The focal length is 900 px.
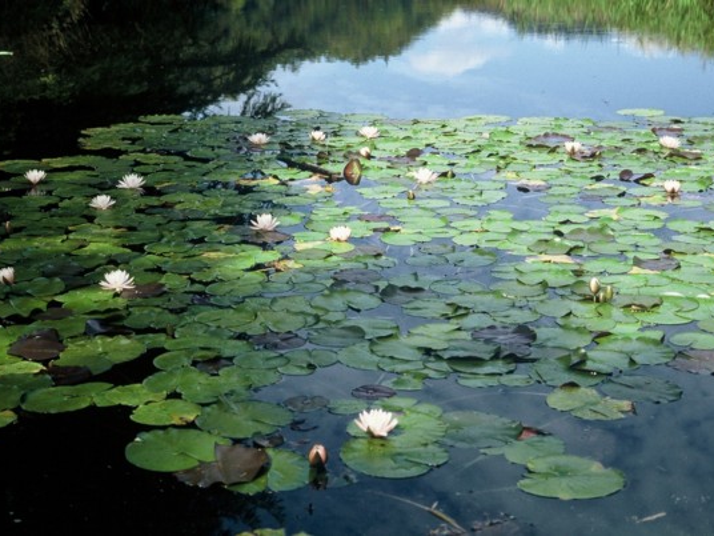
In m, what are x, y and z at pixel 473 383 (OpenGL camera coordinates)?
(0.31, -0.31, -2.42)

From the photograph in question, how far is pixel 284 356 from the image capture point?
8.40 ft

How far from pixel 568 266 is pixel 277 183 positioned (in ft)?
5.55

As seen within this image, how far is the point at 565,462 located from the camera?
204 centimetres

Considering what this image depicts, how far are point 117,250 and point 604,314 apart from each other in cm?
181

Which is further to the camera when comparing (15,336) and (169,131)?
(169,131)

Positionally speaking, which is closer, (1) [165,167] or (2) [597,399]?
(2) [597,399]

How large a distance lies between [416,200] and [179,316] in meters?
1.55

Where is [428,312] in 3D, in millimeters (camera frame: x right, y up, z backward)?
(224, -141, -2842)

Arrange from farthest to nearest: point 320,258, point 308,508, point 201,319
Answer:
point 320,258
point 201,319
point 308,508

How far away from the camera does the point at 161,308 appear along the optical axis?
292cm

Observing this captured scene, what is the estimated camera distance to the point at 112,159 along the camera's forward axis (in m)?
4.89

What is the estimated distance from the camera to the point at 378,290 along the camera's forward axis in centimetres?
305

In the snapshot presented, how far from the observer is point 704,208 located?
3939 millimetres

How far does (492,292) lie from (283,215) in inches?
47.6

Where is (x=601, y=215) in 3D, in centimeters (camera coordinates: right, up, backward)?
(104, 22, -384)

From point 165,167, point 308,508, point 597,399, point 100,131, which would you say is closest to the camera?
point 308,508

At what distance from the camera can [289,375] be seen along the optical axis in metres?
2.49

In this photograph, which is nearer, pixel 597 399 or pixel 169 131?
pixel 597 399

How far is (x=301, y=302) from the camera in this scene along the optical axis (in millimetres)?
2937

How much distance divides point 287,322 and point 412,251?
82 cm

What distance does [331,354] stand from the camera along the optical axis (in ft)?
8.46

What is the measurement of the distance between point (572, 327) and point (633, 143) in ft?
9.16
